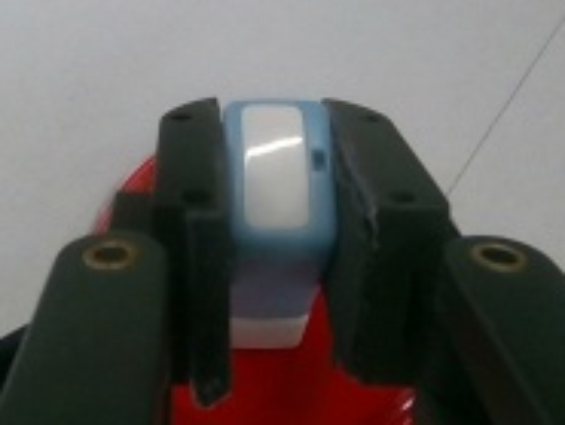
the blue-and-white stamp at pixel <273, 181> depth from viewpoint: 0.099 metres
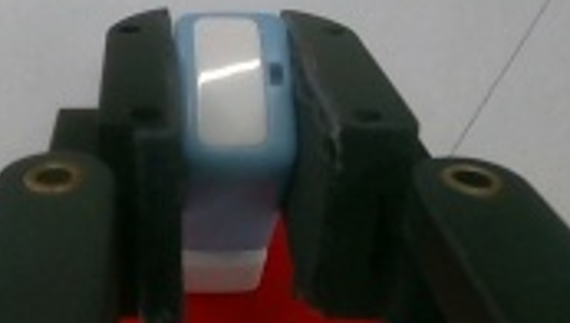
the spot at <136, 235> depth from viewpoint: 0.082 metres
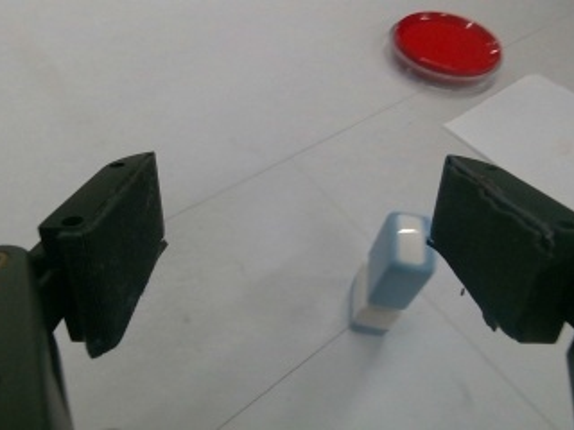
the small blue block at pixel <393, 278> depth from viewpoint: 0.126 metres
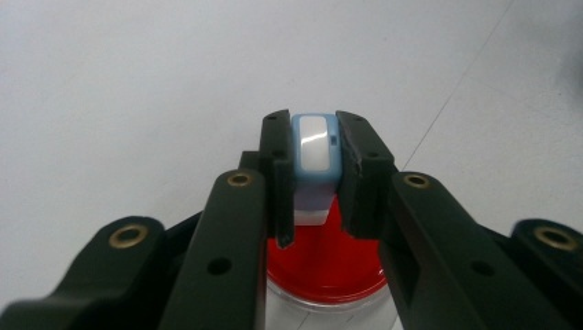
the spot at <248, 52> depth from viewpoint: 0.202 metres
